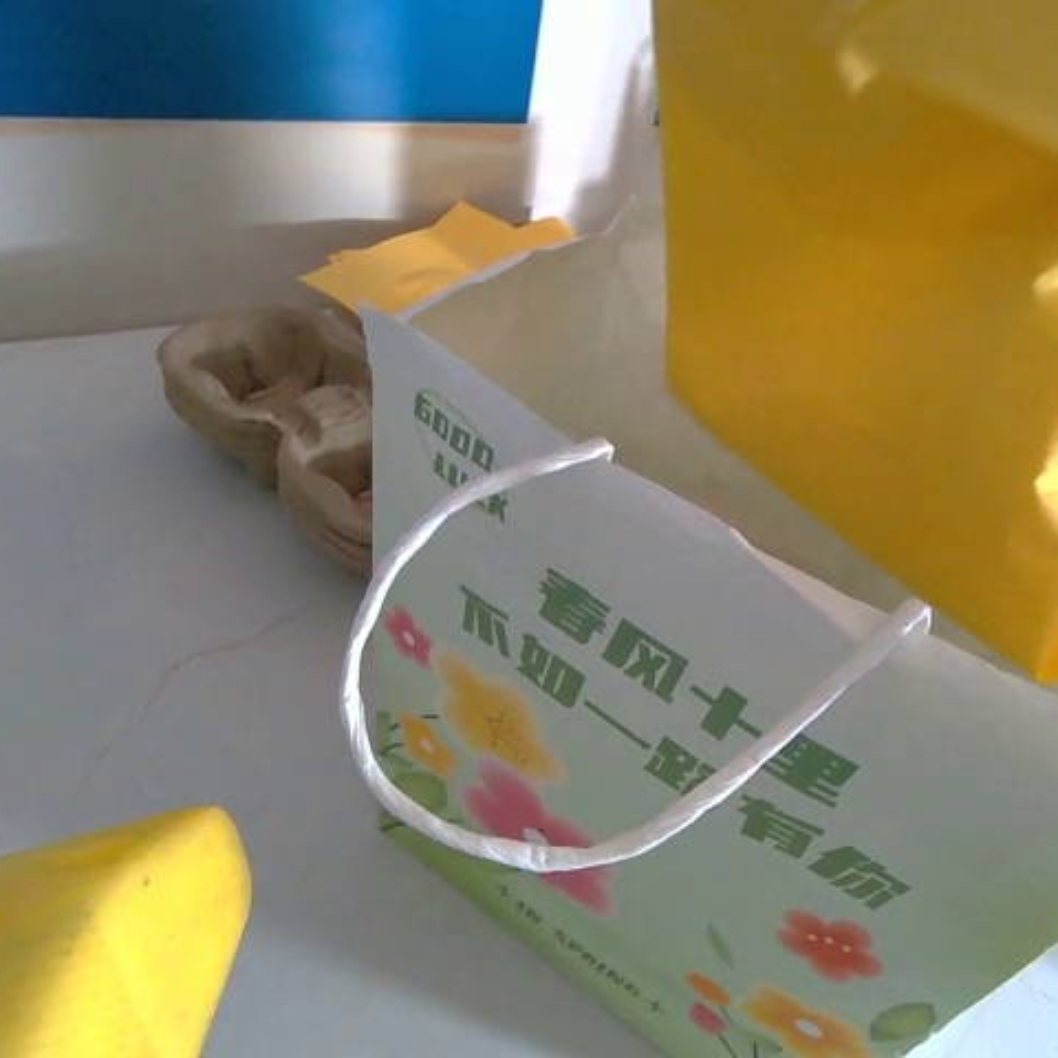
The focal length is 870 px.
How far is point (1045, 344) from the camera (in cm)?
14.6
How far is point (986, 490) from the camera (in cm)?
16.9
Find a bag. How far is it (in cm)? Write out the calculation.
Pixel: (598, 662)
Endpoints: (375, 415), (999, 984)
Size in pixels = sqrt((999 - 375)^2 + (984 - 415)^2) = 844 px
True size: about 20.9 cm
Distance from the camera = focal length * true size / size in pixels = 870 * 20.9 / 844 = 21.5 cm
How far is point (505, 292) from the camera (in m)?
0.238
